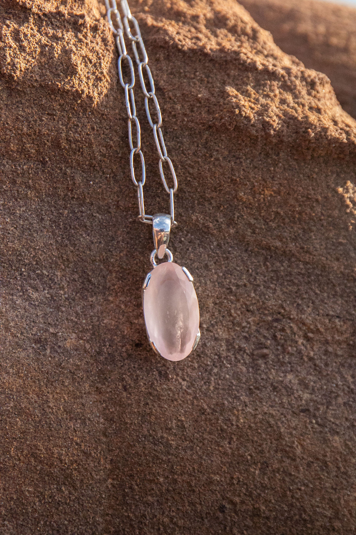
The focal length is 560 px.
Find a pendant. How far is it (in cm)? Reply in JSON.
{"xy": [169, 300], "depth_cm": 12.1}
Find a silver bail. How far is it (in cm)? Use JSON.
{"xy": [161, 232], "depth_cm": 12.1}
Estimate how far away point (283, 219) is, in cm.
12.9
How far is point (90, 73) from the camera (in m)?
0.12
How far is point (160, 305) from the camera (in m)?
0.12
